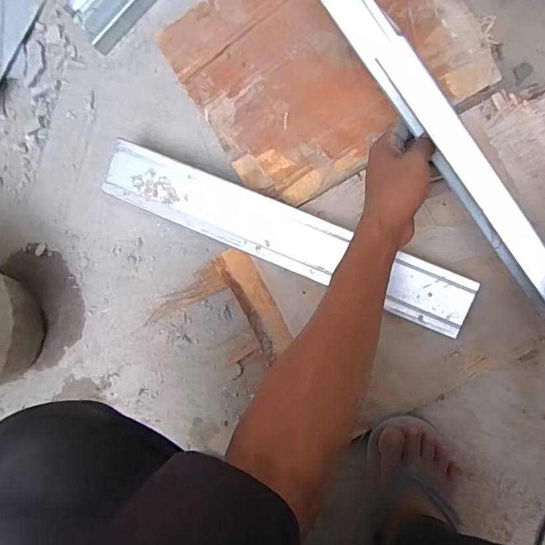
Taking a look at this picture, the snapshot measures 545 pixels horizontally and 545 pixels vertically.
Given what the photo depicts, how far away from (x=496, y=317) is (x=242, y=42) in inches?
19.25

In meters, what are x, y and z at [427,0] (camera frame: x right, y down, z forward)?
(0.196, -0.339, 0.576)

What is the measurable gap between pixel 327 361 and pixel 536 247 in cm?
23.3

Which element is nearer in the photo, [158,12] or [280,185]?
[280,185]

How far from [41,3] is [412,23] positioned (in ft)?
1.76

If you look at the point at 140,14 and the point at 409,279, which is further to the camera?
the point at 140,14

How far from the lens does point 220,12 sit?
0.64m

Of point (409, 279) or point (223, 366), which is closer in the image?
point (409, 279)

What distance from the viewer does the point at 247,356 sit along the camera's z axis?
2.033 feet

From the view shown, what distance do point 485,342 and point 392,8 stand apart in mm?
440

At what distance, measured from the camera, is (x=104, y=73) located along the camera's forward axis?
0.69 metres

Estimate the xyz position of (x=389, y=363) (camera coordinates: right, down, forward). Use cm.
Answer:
(15.4, 12.0, 56.5)

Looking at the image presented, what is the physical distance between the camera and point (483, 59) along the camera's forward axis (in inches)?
22.01

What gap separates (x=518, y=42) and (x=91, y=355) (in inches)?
28.34

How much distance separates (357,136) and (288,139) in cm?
9.0

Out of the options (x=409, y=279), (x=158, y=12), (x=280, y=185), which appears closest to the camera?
(x=409, y=279)

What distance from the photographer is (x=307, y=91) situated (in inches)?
23.64

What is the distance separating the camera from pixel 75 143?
2.302 ft

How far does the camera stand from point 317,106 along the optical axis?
0.60 metres

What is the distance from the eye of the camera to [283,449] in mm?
323

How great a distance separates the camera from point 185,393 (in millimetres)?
648

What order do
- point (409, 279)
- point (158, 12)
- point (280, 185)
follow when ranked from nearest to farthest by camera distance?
point (409, 279)
point (280, 185)
point (158, 12)

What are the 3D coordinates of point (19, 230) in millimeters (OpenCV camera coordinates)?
(-369, -58, 708)
